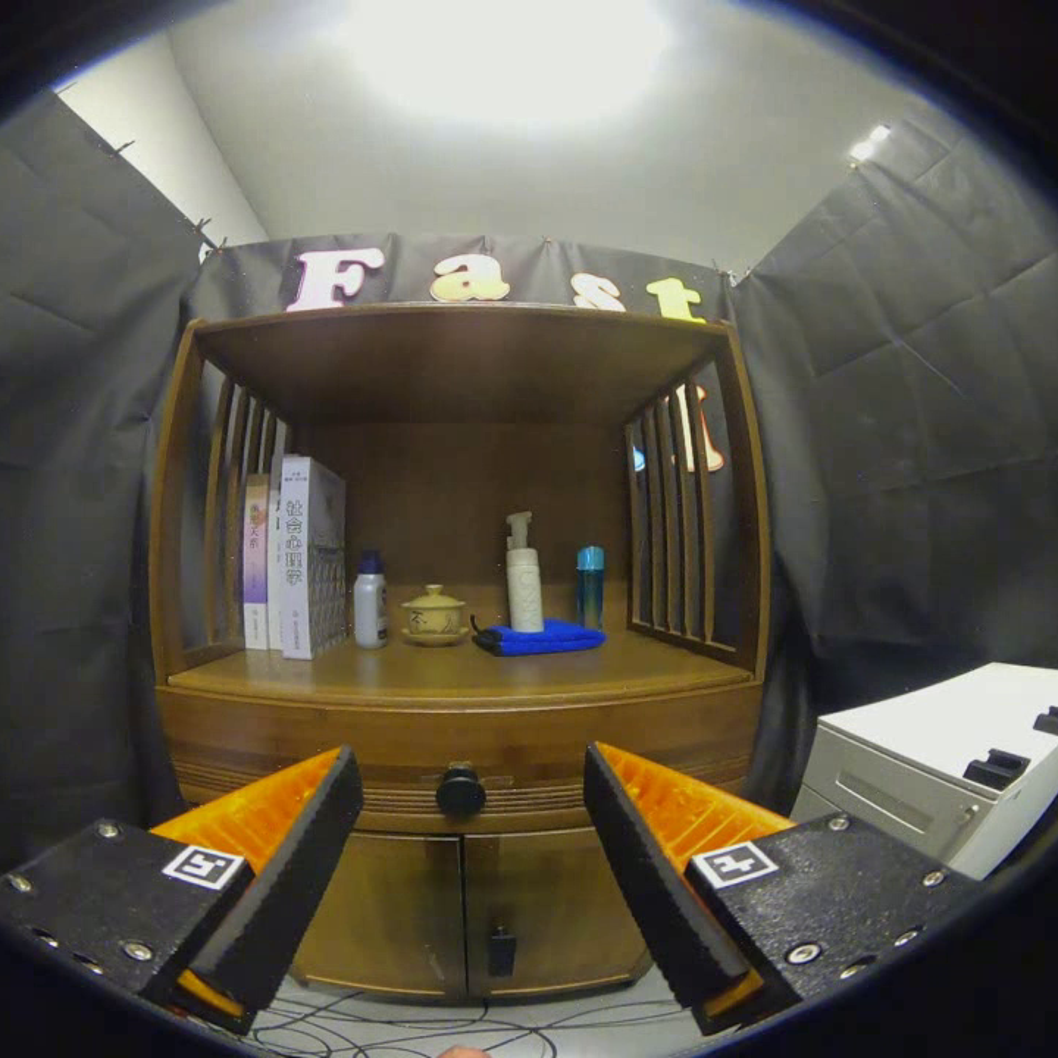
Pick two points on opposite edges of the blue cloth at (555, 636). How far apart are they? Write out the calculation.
True size ≈ 15.3 cm
Endpoints: (478, 643), (603, 632)
Size in the image = √((603 − 478)² + (643 − 632)²) = 125 px
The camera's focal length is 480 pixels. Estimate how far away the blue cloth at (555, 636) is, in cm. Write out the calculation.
Distance from the camera = focal length × true size ÷ size in the image = 480 × 15.3 ÷ 125 = 58.8 cm
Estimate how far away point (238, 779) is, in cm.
34.5
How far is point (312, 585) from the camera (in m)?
0.52
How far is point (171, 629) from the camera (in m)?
0.38
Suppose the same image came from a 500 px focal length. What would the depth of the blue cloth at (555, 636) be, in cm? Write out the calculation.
Distance from the camera = focal length × true size ÷ size in the image = 500 × 15.3 ÷ 125 = 61.2 cm
